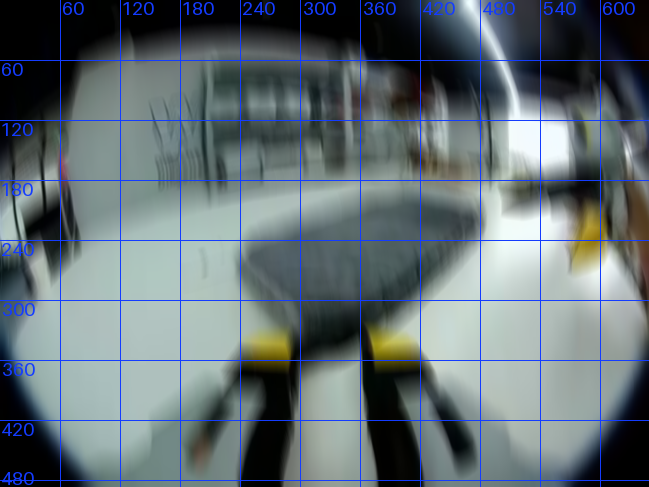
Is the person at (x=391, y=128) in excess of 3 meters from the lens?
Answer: no
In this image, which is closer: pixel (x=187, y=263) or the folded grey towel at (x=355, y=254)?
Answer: the folded grey towel at (x=355, y=254)
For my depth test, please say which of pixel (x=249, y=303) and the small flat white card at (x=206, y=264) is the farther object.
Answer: the small flat white card at (x=206, y=264)
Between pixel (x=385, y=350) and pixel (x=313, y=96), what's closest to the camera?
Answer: pixel (x=385, y=350)
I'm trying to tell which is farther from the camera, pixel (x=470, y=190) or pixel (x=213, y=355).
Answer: pixel (x=470, y=190)
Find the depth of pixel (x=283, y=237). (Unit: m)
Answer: 0.206 meters
